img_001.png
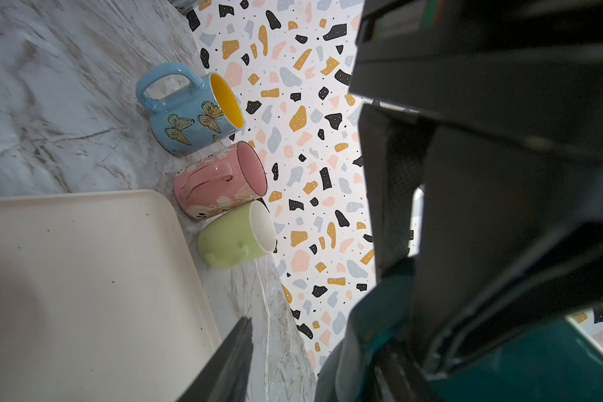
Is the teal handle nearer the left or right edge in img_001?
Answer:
left
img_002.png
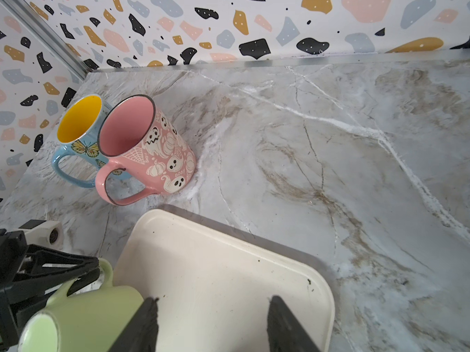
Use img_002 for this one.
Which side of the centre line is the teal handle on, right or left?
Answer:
left
